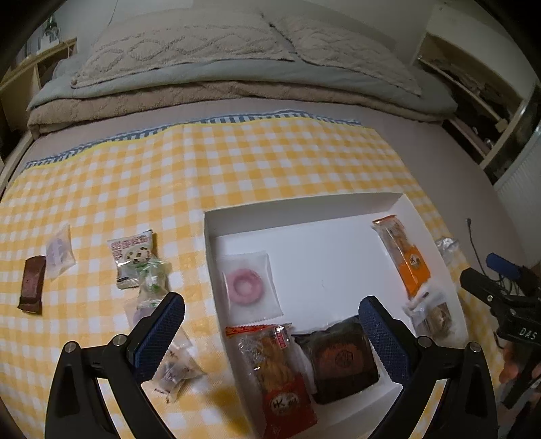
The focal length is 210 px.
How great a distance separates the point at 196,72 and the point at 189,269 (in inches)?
18.97

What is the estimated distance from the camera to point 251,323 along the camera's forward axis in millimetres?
188

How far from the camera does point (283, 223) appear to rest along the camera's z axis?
9.99 inches

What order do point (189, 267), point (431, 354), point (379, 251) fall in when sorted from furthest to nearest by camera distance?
point (379, 251) > point (189, 267) > point (431, 354)

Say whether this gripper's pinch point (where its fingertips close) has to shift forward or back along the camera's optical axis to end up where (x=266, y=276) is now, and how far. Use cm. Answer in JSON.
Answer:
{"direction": "forward", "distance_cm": 8.5}

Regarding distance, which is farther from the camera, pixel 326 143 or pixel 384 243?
pixel 326 143

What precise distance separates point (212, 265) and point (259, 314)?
2.69 inches

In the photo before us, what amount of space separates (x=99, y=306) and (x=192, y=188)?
7.28 inches

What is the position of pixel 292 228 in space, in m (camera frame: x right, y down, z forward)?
(0.030, -0.006, 0.255)

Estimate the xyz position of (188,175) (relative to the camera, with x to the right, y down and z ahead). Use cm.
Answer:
(-10.8, -8.0, 27.4)

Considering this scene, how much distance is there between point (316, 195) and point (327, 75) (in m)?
0.46

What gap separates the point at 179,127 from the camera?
0.33m

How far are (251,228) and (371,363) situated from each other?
7.76 inches

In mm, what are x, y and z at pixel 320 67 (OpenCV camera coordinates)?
(151, -480, 468)

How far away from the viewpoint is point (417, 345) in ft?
0.19

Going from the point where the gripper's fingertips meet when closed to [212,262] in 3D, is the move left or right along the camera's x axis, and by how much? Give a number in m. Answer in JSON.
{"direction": "left", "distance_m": 0.056}

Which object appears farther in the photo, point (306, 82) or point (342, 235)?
point (306, 82)

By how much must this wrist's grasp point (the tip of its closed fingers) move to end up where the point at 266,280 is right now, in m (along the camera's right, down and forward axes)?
(-0.001, 0.012, 0.083)

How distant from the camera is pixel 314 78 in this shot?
0.47 m

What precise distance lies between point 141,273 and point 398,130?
73.9 centimetres

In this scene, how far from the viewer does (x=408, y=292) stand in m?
0.23

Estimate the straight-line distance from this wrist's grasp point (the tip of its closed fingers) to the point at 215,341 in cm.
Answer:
9.1

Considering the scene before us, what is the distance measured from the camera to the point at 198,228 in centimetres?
23.5

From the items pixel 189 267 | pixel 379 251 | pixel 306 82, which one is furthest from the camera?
pixel 306 82

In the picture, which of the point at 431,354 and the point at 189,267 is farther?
the point at 189,267

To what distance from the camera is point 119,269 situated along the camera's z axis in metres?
0.19

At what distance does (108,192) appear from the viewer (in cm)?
24.3
